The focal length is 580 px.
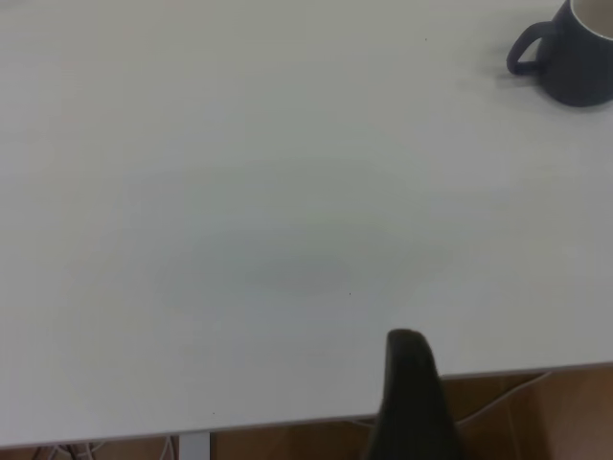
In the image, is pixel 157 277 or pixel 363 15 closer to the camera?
pixel 157 277

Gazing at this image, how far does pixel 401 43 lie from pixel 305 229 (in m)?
0.236

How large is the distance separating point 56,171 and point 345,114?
10.80 inches

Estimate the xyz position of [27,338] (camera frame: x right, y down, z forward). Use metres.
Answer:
(-0.229, 0.082, 0.476)

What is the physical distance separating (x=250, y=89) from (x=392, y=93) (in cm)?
14.1

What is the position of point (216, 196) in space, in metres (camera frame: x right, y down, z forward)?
(-0.087, -0.037, 0.532)

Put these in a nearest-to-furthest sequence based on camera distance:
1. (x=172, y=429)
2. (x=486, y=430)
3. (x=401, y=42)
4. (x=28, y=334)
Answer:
1. (x=172, y=429)
2. (x=28, y=334)
3. (x=401, y=42)
4. (x=486, y=430)

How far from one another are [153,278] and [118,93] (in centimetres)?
20.4

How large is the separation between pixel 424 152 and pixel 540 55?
144mm

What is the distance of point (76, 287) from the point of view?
0.496 metres

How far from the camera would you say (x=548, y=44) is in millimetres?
540

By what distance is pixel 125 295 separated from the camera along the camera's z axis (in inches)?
19.38

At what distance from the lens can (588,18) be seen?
0.503 m

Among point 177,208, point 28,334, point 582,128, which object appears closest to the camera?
point 28,334

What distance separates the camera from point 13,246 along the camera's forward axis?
0.511m

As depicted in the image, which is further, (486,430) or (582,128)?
(486,430)

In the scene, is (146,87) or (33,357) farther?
(146,87)

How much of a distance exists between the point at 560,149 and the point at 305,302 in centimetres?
28.1

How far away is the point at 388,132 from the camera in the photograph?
562 mm

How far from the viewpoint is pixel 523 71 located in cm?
56.7

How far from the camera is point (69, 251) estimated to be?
510 mm

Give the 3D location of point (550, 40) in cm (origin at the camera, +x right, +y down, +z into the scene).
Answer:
(21.2, -17.6, 53.1)

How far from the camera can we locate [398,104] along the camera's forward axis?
0.576 m
